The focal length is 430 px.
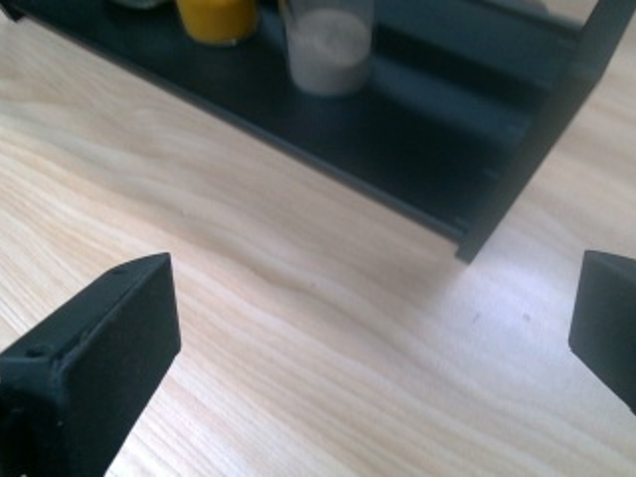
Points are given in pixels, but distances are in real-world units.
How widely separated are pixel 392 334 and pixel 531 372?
7.6 centimetres

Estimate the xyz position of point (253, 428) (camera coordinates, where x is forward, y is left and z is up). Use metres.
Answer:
(0.226, 0.034, -0.099)

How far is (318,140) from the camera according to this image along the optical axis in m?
0.300

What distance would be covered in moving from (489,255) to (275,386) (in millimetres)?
148

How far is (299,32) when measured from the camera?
0.922 ft

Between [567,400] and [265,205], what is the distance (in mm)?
206

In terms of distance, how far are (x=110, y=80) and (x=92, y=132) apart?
0.051 meters

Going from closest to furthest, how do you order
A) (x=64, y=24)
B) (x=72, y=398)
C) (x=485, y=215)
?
(x=72, y=398), (x=485, y=215), (x=64, y=24)

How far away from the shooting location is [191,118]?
32.0cm

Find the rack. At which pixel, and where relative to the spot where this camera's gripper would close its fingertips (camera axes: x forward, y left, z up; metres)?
[430,150], offset (0.182, -0.064, 0.067)

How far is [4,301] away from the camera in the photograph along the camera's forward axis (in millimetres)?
263

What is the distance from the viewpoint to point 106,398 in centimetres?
6.8

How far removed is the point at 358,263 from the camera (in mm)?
262

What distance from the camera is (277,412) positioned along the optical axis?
228 millimetres

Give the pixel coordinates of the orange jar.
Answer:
(215, 18)

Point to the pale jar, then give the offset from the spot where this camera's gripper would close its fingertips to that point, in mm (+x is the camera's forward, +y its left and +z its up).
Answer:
(328,46), offset (171, 5, 132)

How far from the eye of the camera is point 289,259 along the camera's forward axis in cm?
26.6

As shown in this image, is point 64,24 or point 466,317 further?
point 64,24

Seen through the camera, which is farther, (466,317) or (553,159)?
(553,159)

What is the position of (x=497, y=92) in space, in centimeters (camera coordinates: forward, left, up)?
(31.5, -13.4, 10.9)
